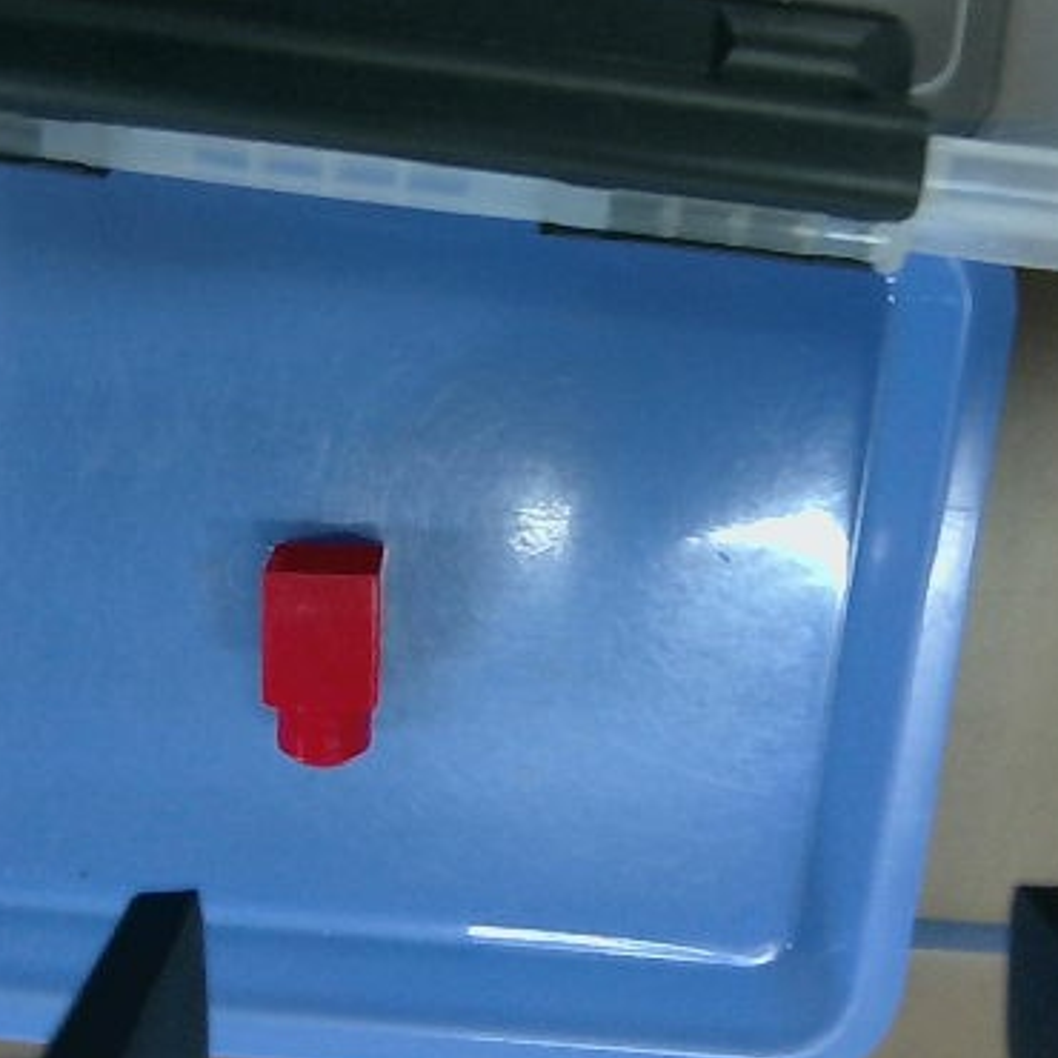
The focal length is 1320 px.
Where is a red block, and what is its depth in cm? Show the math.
Pixel: (321, 584)
Edges: (323, 541), (323, 764)
Apparent size = 764 − 541 = 223 px
Physical size ≈ 6.1 cm
Distance from the camera = focal length × physical size / apparent size = 1320 × 6.1 / 223 = 36.1 cm
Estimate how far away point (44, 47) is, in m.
0.19
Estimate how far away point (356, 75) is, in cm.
19.3
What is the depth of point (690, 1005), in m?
0.39
